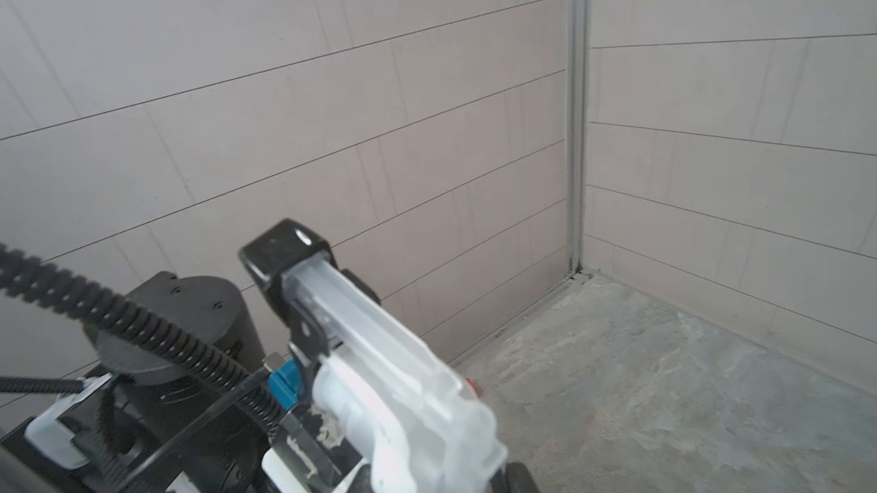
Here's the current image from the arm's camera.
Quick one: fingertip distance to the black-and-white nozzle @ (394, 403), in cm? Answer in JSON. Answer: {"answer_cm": 3.2}
